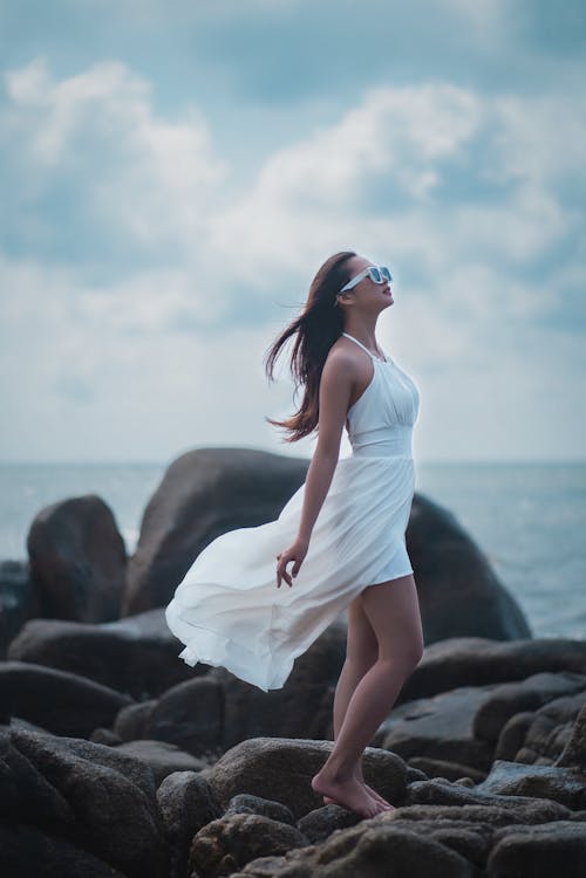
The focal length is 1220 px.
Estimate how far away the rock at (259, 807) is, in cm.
494.5
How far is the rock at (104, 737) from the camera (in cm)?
904.7
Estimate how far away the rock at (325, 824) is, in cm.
496.9
